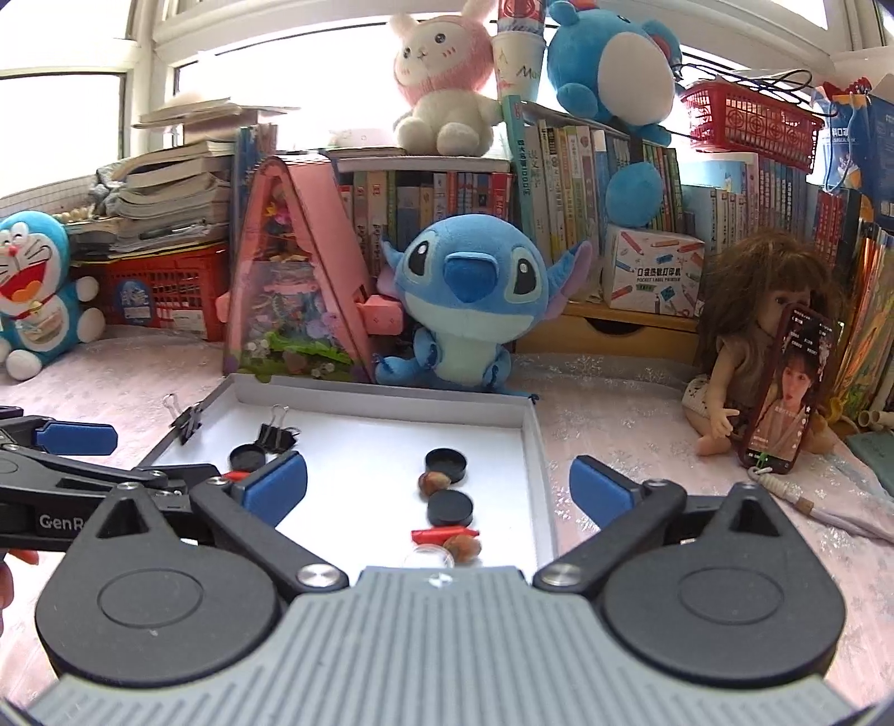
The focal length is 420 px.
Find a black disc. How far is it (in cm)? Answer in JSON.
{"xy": [448, 505], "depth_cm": 28.3}
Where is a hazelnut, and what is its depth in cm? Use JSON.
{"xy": [433, 482], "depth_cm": 29.8}
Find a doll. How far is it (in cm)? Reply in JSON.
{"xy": [768, 273], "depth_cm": 31.5}
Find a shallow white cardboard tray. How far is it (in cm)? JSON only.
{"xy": [364, 442], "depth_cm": 36.0}
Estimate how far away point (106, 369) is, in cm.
43.4
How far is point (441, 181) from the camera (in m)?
0.473
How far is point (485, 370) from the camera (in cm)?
40.0
